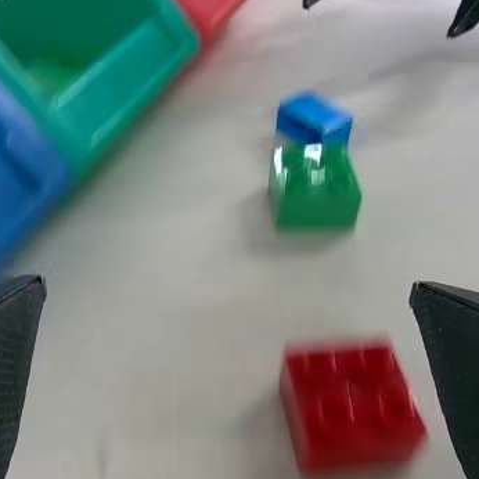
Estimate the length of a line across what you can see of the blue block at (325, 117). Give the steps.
Actual size ≈ 3.5 cm
Edge pixels: (277, 116), (352, 119)
Size in the image = √((352 − 277)² + (119 − 116)²) = 75 px
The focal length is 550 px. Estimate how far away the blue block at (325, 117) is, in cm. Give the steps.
Depth = focal length × actual size / size in the image = 550 × 3.5 / 75 = 25.7 cm
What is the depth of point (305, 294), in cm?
19.3
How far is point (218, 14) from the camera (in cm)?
29.7
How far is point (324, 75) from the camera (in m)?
0.302
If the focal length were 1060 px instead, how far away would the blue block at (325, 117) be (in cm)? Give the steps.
Depth = focal length × actual size / size in the image = 1060 × 3.5 / 75 = 49.5 cm
